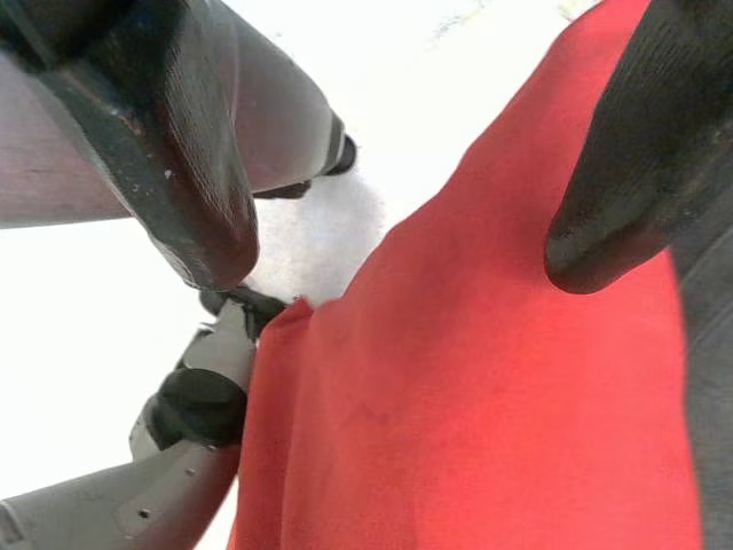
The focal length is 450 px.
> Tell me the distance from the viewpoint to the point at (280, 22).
60.9 cm.
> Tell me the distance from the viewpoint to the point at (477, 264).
12.0 cm.
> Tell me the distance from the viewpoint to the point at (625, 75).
6.8 cm.
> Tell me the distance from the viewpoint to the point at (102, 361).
68.9 cm.
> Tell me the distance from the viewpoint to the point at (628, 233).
7.4 cm.
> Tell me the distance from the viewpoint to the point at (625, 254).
7.9 cm.
